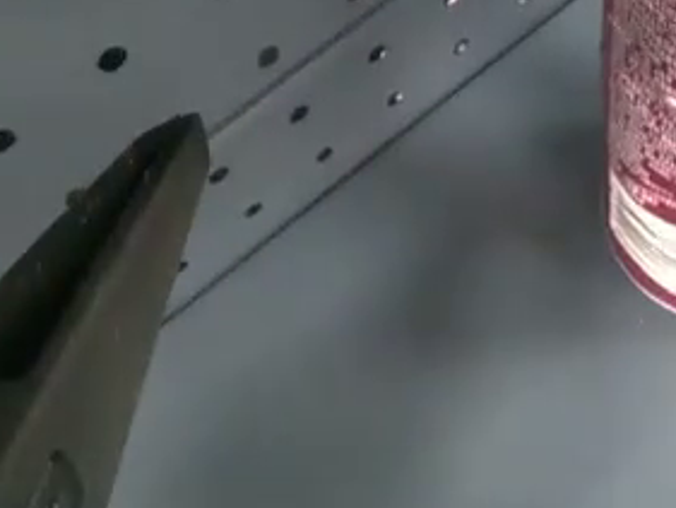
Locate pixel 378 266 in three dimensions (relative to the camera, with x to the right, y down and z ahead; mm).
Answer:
(12, 3, 216)

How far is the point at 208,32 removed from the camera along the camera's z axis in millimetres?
174

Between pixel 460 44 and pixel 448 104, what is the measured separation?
19mm

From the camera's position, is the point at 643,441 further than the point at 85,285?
Yes

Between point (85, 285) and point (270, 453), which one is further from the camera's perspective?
point (270, 453)

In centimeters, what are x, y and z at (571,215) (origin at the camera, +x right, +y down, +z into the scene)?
(6.3, -1.0, 20.8)

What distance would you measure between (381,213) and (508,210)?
3.5cm

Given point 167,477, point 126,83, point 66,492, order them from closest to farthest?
point 66,492 → point 126,83 → point 167,477

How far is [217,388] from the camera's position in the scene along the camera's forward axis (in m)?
0.216

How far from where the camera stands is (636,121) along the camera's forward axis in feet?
0.442

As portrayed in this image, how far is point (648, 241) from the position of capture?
156mm

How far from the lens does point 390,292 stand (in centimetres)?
21.3

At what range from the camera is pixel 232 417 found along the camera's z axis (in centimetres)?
21.3

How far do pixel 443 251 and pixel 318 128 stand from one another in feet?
0.158

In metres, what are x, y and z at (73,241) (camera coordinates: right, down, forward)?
(-0.032, -0.002, 0.101)

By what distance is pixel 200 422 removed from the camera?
21.5 cm

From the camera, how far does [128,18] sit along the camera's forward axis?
0.160 meters

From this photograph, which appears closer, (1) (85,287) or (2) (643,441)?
(1) (85,287)

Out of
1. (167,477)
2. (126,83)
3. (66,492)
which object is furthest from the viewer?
(167,477)

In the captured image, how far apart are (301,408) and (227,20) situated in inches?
3.89

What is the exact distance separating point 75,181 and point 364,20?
0.079 metres

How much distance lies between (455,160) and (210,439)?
0.099 meters

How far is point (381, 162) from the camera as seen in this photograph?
225 mm
